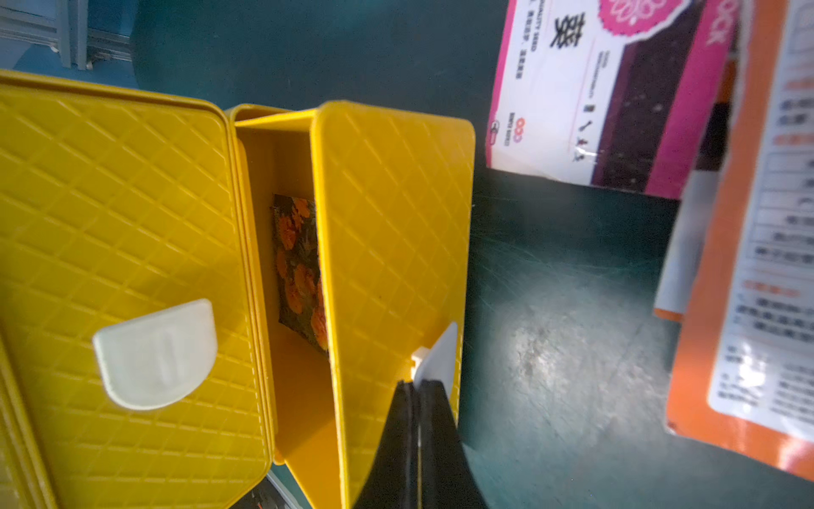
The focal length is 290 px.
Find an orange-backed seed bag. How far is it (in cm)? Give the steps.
Position in the image: (742, 391)
Endpoints: (740, 41), (740, 452)
Span in the image = 452 - 41 = 411 px
True span ≈ 10.9 cm
Distance from the camera = focal length · true span / span in the image = 290 · 10.9 / 411 = 7.7 cm
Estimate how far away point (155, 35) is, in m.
0.435
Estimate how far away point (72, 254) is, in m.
0.096
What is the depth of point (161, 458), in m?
0.124
